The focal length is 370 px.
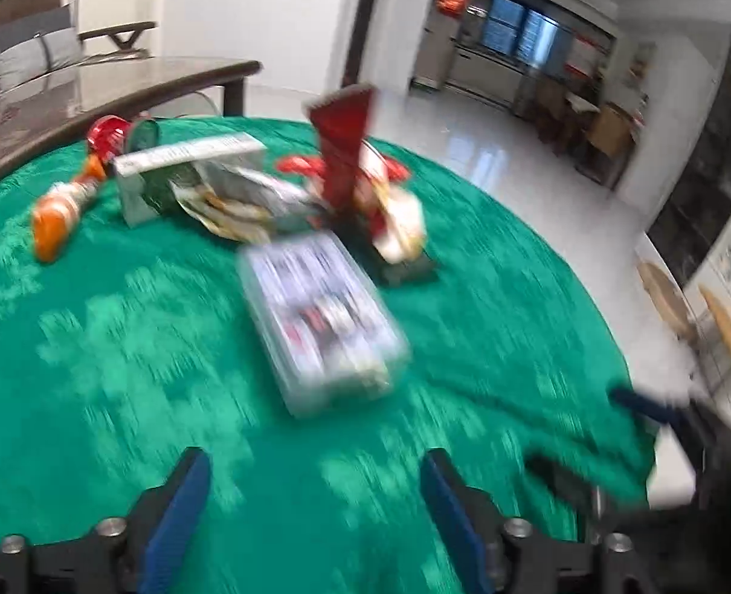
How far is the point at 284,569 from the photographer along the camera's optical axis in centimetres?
11.1

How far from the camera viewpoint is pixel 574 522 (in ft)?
0.492

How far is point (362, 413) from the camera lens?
170mm

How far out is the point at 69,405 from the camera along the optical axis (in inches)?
5.09

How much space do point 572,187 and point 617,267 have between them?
3.827 ft

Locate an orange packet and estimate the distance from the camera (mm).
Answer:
(52,224), 188 mm

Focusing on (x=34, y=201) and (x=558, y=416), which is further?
(x=34, y=201)

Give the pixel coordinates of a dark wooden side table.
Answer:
(17, 110)

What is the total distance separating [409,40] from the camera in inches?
114.32

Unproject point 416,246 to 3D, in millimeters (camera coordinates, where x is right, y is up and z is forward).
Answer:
(35, 35, 253)

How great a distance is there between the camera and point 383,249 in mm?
239

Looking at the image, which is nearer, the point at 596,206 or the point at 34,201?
the point at 34,201

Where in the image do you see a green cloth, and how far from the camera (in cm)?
(78, 417), 12.7 cm

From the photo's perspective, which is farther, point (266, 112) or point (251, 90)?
point (251, 90)

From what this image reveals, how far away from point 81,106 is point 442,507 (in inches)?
25.91

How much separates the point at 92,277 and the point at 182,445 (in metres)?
0.137

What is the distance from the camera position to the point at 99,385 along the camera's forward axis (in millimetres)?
143

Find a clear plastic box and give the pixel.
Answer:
[320, 321]

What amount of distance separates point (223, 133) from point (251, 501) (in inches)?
16.56

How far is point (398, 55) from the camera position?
3.022 meters

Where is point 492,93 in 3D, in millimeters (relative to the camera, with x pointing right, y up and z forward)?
(1836, 2873, 4429)
